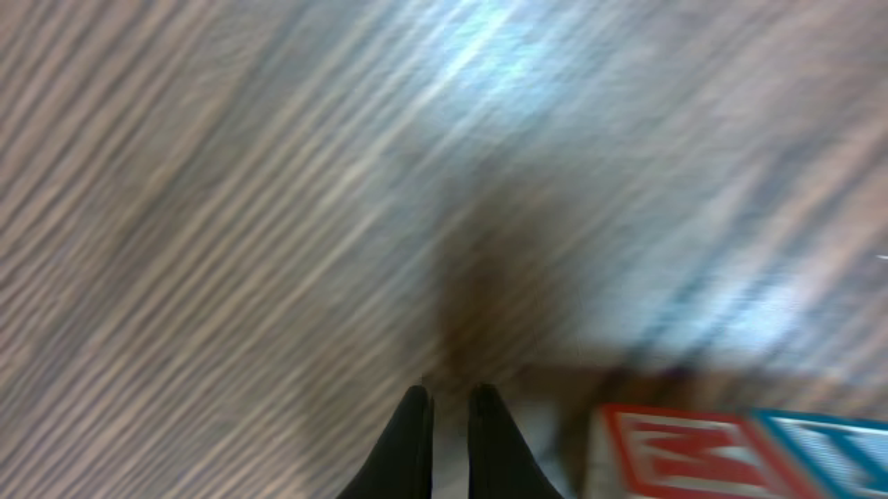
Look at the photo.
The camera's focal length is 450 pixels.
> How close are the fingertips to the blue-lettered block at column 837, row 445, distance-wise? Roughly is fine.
0.08 m
